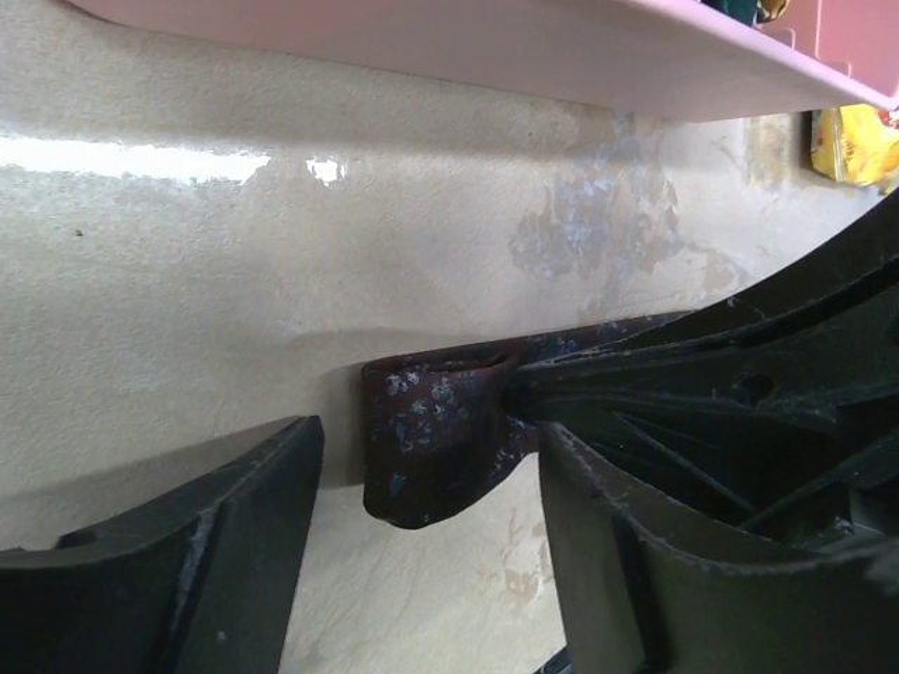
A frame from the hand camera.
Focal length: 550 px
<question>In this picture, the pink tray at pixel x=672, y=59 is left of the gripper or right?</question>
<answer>Aligning the TCP with the pink tray at pixel x=672, y=59 requires a shift to the right.</answer>
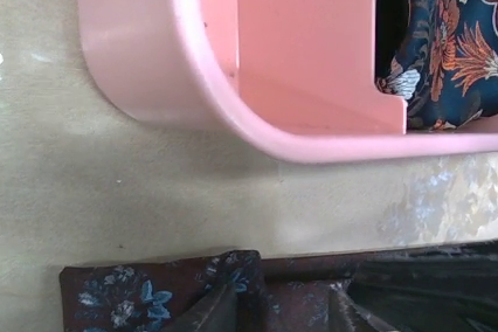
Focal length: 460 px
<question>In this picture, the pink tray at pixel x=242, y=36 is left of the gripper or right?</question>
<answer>Aligning the TCP with the pink tray at pixel x=242, y=36 requires a shift to the left.</answer>
